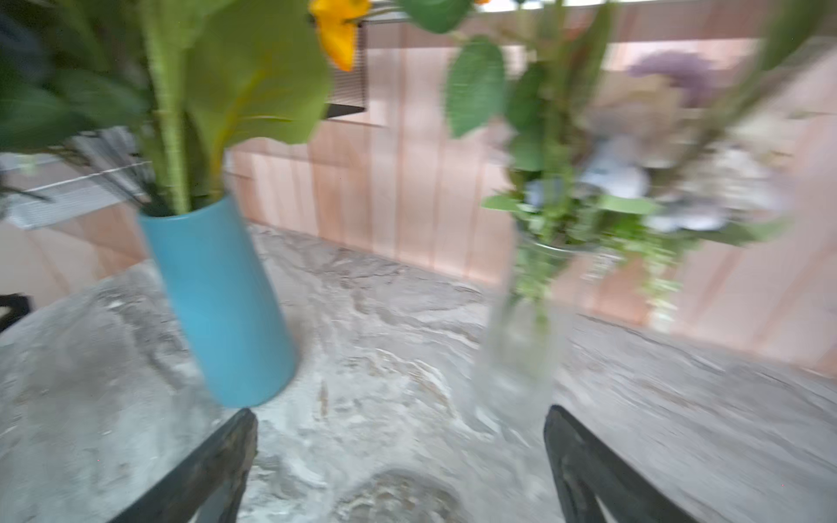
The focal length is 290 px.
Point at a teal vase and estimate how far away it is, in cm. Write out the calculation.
Pixel: (221, 308)
Opposite edges: (186, 214), (266, 401)
Apparent size = sqrt((266 - 186)^2 + (401 - 214)^2) = 203 px
Physical size ≈ 20.6 cm
Distance = focal length * physical size / apparent size = 290 * 20.6 / 203 = 29.4 cm
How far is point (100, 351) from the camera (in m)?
0.40
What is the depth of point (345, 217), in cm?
63.1
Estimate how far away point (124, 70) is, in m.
0.17
